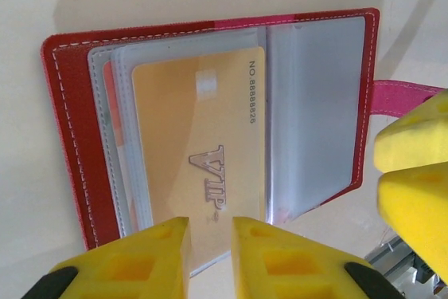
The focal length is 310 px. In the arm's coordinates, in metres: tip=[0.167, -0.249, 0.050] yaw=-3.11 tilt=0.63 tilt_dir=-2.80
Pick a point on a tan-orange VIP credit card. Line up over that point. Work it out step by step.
Tan-orange VIP credit card: at (197, 140)
Where the gripper would land: (175, 201)
Gap right in the image: about 0.009 m
Gap up in the image: about 0.022 m
Image right, in the arm's axes = (cos(yaw), sin(yaw)) = (cos(-3.11), sin(-3.11)) = (-1.000, -0.032)
Image up, in the arm's axes = (-sin(yaw), cos(yaw)) = (0.032, -1.000)
Move = gap right * image right + gap up * image up = 0.009 * (-1.000, -0.032) + 0.022 * (0.032, -1.000) = (-0.008, -0.022) m
New position = tip + move = (0.167, -0.249) + (-0.008, -0.022) = (0.159, -0.271) m
Length of the move = sqrt((-0.008)^2 + (-0.022)^2) = 0.023 m
Lined up before moving (within 0.02 m)? 0.023 >= 0.02, so no
